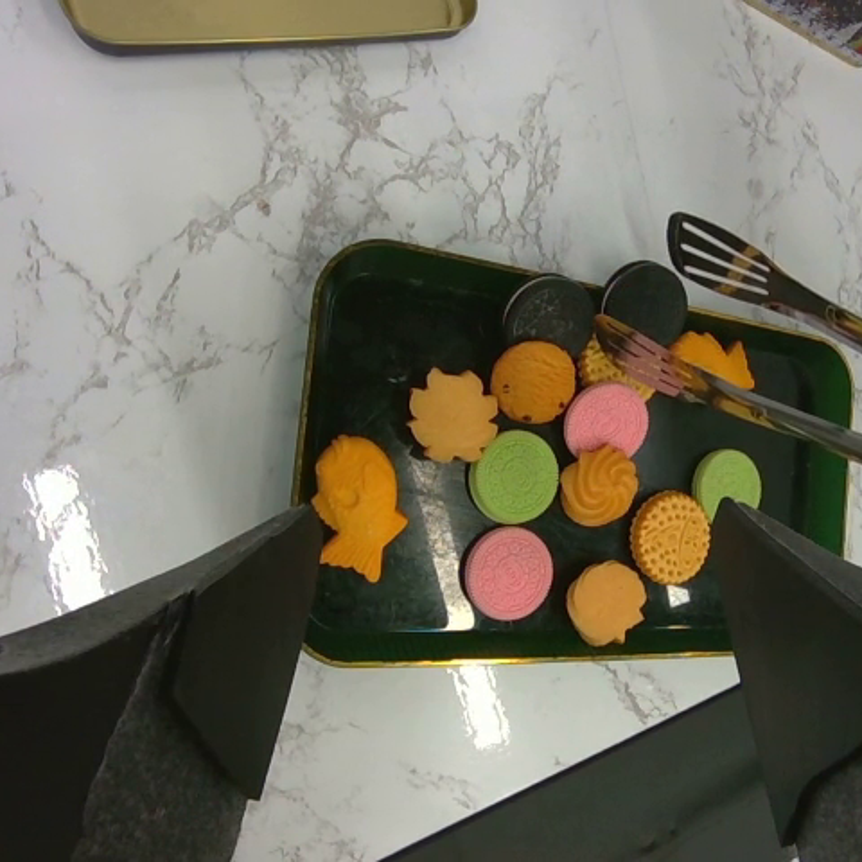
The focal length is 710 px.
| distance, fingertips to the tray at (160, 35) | 268mm |
